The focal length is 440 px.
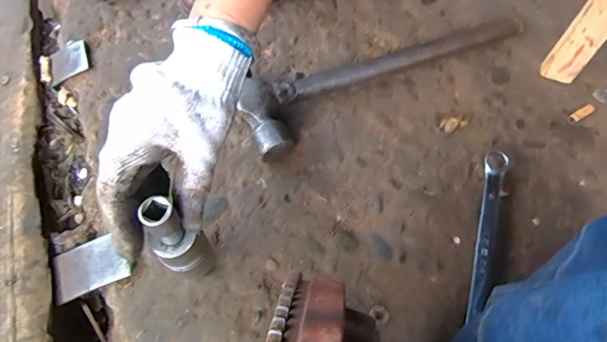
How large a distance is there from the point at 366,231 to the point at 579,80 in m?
0.341

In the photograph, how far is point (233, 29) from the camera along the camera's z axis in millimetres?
291

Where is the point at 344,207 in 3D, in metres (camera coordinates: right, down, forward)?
(0.042, 0.038, 0.457)

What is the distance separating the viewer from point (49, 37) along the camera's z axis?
55.2cm

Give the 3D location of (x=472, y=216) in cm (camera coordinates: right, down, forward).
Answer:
(17.8, 4.8, 46.5)

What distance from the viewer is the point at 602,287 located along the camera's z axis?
17.8 centimetres

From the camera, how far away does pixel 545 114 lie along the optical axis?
1.721 feet

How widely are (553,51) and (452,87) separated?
0.133 metres

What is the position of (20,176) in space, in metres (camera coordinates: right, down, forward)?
(-0.285, 0.005, 0.444)

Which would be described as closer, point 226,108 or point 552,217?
point 226,108

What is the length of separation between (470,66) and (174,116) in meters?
0.409

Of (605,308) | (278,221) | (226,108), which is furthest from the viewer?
(278,221)

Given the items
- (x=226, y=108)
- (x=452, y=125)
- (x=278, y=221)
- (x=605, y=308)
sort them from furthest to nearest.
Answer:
(x=452, y=125)
(x=278, y=221)
(x=226, y=108)
(x=605, y=308)

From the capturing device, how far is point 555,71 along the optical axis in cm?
54.1

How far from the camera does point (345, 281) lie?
0.418 m

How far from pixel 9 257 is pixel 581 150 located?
1.980ft

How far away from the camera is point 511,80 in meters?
0.541

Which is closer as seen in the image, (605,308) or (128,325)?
(605,308)

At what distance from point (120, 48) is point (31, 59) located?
0.332ft

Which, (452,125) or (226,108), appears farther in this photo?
(452,125)

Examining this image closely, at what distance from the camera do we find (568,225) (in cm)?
45.8

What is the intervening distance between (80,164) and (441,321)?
0.406 m

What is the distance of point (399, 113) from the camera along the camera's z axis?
20.28 inches
